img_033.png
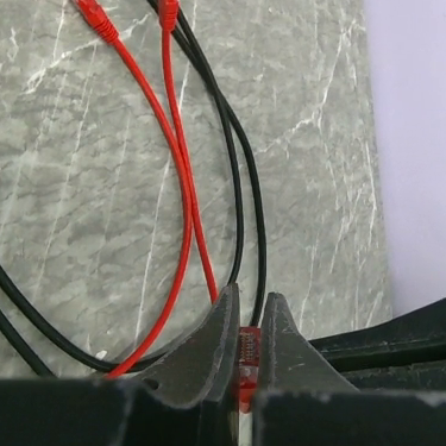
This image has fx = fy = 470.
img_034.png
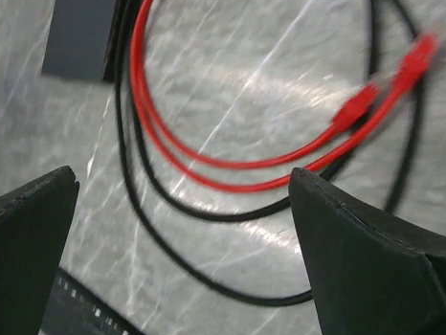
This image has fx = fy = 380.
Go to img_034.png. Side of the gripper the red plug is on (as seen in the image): right
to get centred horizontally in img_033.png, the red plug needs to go right.
